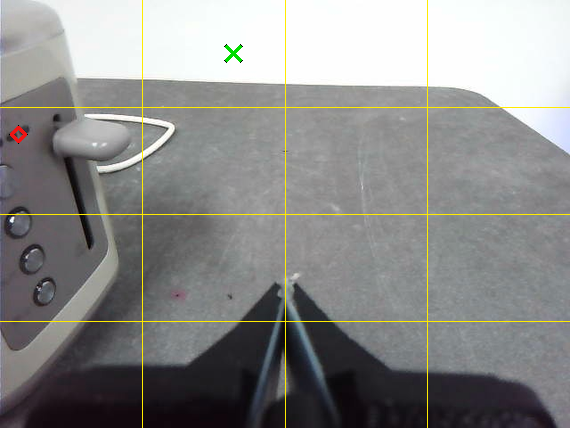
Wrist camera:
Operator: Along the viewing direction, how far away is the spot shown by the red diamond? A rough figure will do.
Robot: 17 cm
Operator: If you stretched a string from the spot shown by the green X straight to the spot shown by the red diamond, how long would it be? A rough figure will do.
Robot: 59 cm
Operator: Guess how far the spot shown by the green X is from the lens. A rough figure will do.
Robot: 70 cm
